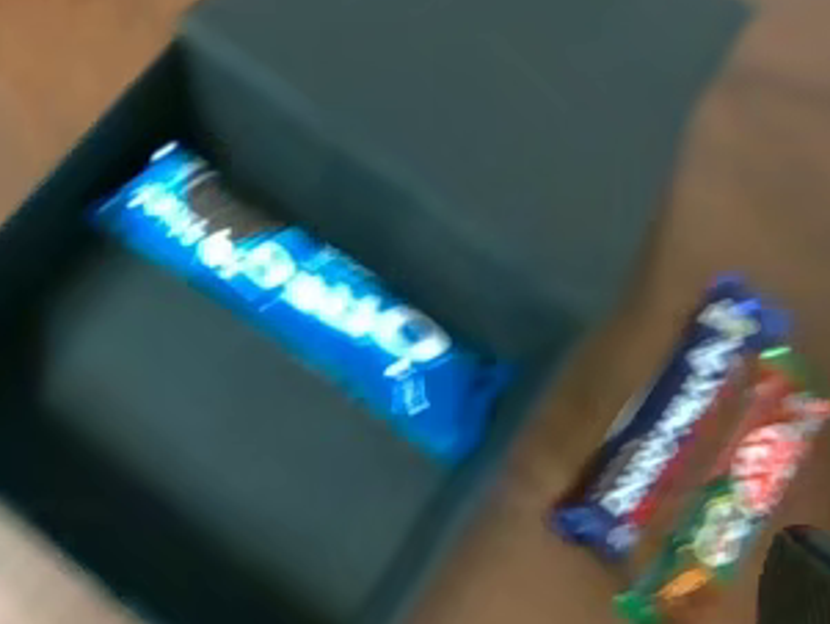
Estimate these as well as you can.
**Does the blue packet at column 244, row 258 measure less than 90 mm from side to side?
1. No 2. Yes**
2

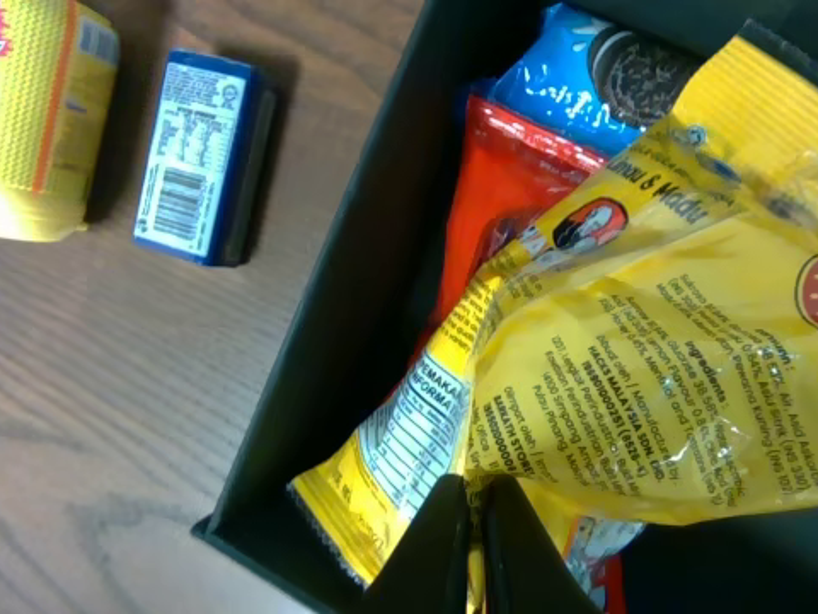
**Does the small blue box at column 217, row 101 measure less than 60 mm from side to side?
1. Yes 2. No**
1

